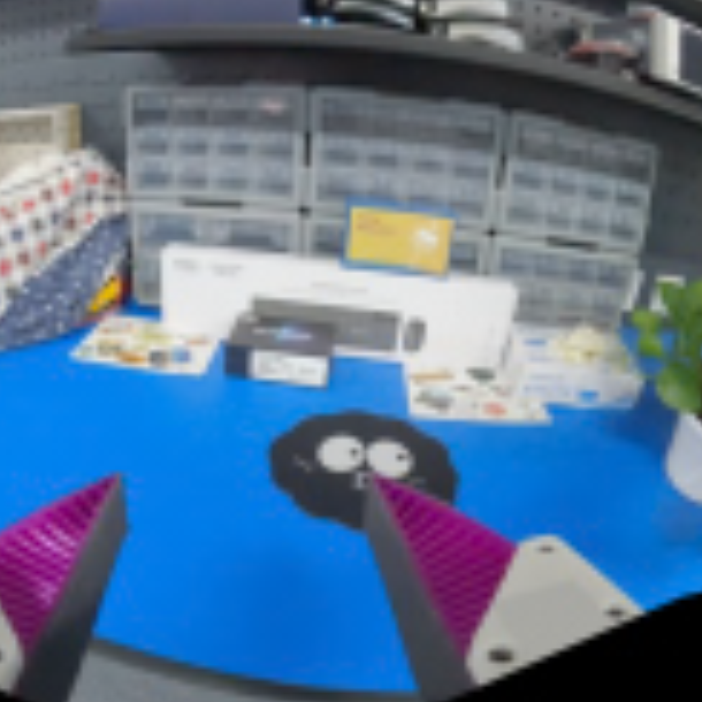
**Question:** Is the camera closer to pixel (x=618, y=353) than to pixel (x=135, y=307)? Answer yes or no.
**Answer:** Yes.

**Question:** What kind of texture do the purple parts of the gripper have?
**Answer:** Parallel ridges

**Question:** how far away is pixel (x=20, y=658) from pixel (x=215, y=359)
**Answer:** 682 mm.

**Question:** Find the distance between the white box @ (x=330, y=336) and the camera.
**Answer:** 719 mm.

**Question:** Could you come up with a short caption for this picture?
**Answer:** Gripper over a cluttered blue workspace

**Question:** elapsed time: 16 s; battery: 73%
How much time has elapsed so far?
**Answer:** The elapsed time is 16 seconds.

**Question:** Of the two, pixel (x=20, y=658) and the blue mat @ (x=198, y=520), which one is farther back?
**Answer:** The blue mat @ (x=198, y=520).

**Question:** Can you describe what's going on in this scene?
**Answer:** Two gripper fingers with purple ridged inner faces reach over a bright blue surface, where a dark round piece with a cartoon face lies flat. Behind it are a long white box picturing a keyboard and mouse, a small dark box, a yellow card and some printed sheets. Clear compartment cases stand at the back, with patterned fabric on the left and a potted plant on the right.

